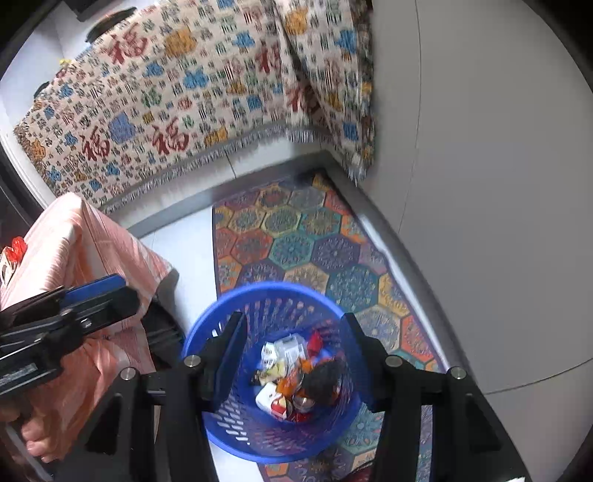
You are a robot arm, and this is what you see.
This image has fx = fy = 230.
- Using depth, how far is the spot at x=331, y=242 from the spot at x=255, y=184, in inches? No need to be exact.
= 16
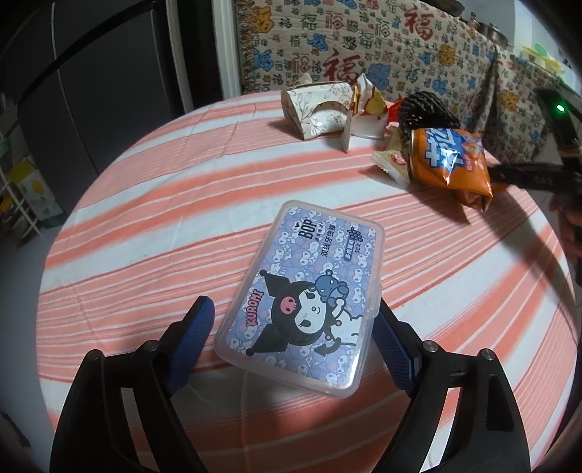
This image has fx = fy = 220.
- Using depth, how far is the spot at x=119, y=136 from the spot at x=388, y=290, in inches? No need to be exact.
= 34
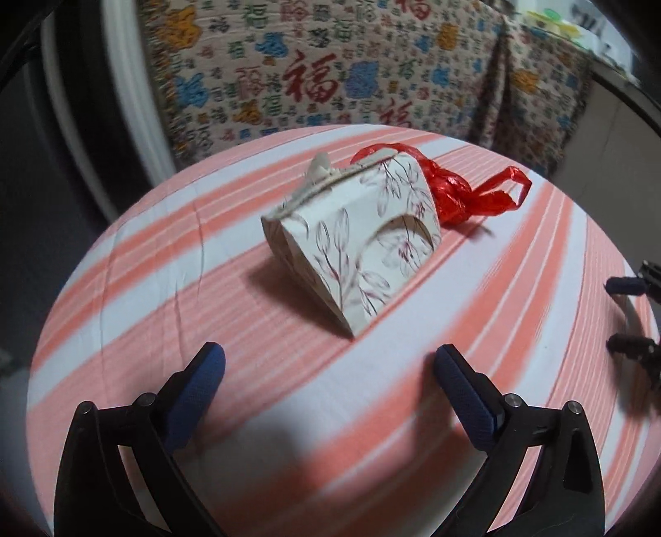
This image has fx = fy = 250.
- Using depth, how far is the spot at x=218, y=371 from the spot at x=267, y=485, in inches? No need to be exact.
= 2
